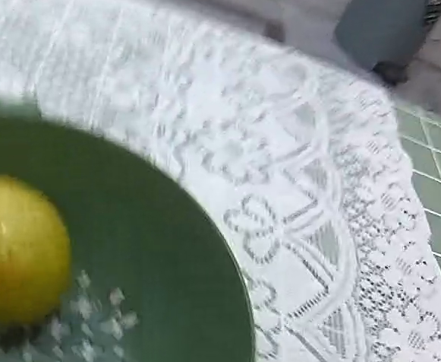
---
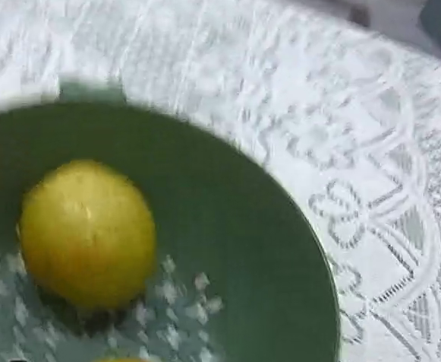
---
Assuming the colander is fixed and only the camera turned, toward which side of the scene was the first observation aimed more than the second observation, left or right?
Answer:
Right.
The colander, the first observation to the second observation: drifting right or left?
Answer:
Right.
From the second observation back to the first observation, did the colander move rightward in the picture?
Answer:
No.
